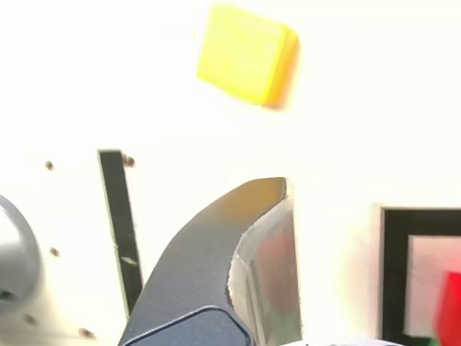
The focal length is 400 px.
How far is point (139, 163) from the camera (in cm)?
26.7
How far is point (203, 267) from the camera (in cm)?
8.4
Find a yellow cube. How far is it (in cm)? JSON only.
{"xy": [249, 49], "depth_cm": 19.6}
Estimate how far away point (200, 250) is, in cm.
8.9
